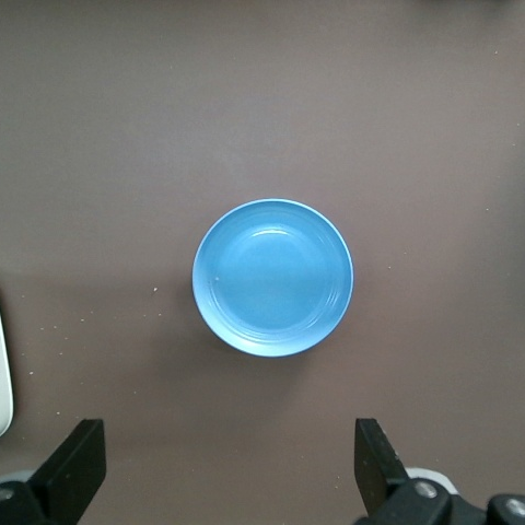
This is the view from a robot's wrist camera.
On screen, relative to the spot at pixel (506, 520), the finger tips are higher.
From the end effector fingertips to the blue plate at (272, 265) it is 381 millimetres.
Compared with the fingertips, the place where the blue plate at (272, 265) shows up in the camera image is higher.
